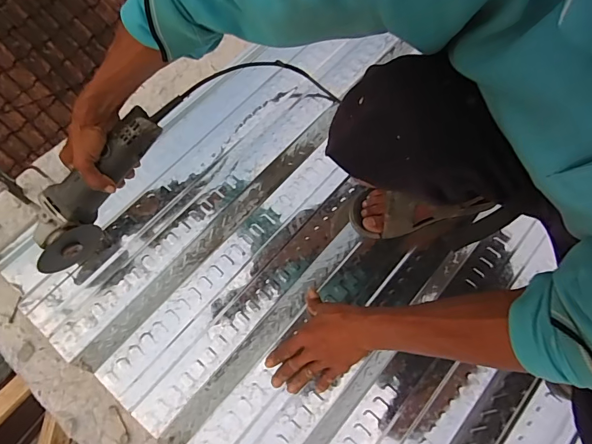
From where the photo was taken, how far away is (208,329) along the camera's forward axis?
0.628m

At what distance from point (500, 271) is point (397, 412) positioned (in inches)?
12.56

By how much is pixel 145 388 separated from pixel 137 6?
0.540m

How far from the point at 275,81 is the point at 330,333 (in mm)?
492

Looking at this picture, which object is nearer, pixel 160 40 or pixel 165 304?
pixel 160 40

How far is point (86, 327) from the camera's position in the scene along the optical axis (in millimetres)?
555

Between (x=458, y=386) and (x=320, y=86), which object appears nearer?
(x=458, y=386)

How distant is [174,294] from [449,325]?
1.421ft

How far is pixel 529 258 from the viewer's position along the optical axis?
746mm

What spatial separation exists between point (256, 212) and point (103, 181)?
278 mm

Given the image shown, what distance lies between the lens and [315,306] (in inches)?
23.78

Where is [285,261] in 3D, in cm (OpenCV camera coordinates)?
(-2.1, 7.2, 68.5)

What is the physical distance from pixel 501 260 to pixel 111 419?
0.733 meters

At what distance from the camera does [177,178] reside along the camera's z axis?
0.655 metres

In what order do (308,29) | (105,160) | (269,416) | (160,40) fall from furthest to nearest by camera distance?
(269,416), (105,160), (160,40), (308,29)

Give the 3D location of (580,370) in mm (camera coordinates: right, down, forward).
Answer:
(225, 119, 324)

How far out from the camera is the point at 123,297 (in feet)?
1.896

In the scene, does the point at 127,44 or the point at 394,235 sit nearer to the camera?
the point at 127,44

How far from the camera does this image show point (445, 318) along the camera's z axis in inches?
16.23

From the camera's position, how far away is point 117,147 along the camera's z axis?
0.508m

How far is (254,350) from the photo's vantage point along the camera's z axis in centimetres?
61.3

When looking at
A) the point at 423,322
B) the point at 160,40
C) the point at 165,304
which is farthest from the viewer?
the point at 165,304

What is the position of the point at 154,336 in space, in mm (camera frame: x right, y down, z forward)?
(-237, 191, 611)
